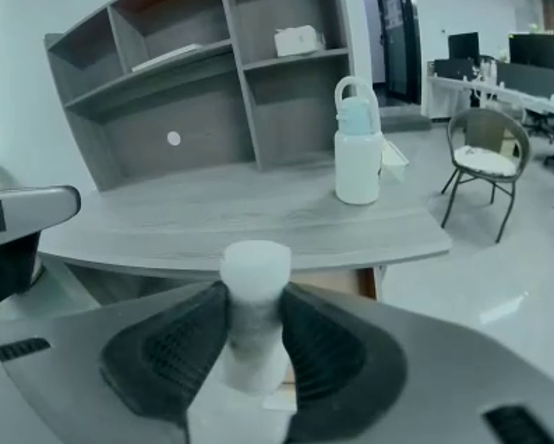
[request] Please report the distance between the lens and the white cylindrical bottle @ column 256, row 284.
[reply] It's about 10.8 centimetres away.
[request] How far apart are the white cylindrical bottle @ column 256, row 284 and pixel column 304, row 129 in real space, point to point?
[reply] That's roughly 55.9 centimetres.
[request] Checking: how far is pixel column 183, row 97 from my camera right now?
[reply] About 51.3 centimetres from the camera.
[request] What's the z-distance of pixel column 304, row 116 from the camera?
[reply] It's 54.9 centimetres away.
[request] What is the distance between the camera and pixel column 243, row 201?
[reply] Its depth is about 44.0 centimetres.
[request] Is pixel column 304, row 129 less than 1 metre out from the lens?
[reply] yep
